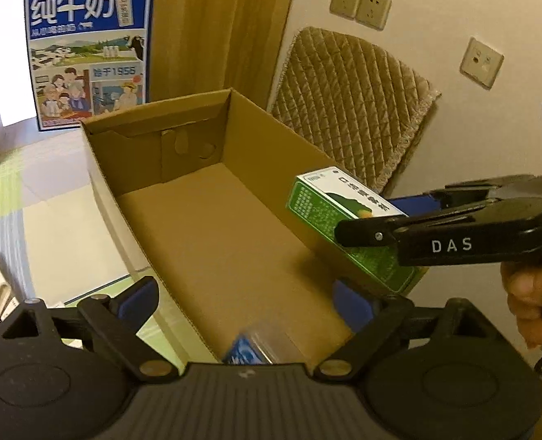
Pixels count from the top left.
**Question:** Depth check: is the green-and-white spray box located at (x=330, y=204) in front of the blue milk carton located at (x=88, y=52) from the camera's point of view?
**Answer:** Yes.

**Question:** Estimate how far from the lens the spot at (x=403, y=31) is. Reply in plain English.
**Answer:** That's 57cm.

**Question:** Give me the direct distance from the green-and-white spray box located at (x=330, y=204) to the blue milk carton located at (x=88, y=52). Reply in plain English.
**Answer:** Approximately 46cm.

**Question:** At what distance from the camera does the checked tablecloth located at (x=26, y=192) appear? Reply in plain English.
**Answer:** Roughly 34cm from the viewpoint.

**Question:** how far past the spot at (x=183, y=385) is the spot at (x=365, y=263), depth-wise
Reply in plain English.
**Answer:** It's 13cm farther away.

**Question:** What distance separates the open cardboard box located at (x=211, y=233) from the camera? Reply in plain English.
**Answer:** Close to 38cm.

